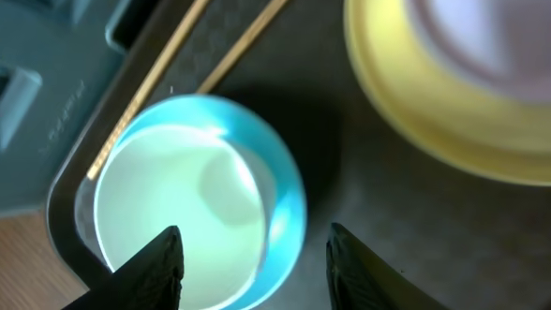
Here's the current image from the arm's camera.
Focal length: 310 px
How far to the left or right of where the gripper is pointing is the yellow plate located at (483, 131)? Roughly is fine. Tell me briefly.
Answer: Approximately 0.13 metres right.
How far forward is the yellow plate located at (483, 131), measured from the fingertips along where the gripper points? Roughly is fine. Tell me briefly.
Answer: 0.08 metres or so.
